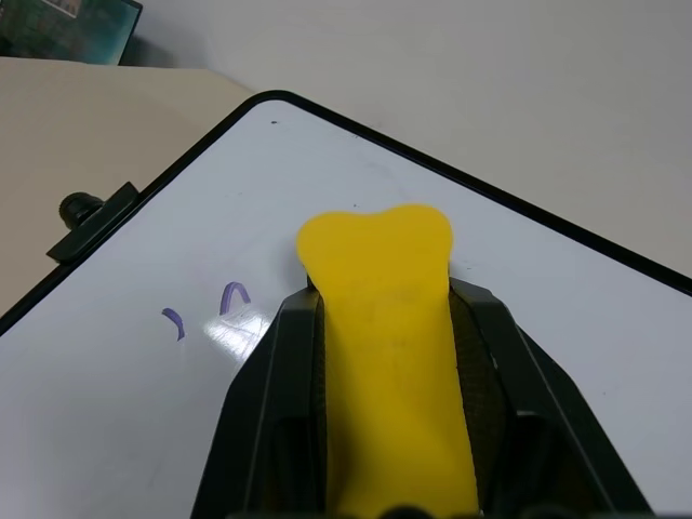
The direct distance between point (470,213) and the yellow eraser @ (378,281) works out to 0.05 meters.
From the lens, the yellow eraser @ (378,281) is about 0.09 meters away.
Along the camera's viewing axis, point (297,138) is 0.15 meters out.
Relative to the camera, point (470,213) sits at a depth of 0.13 meters.
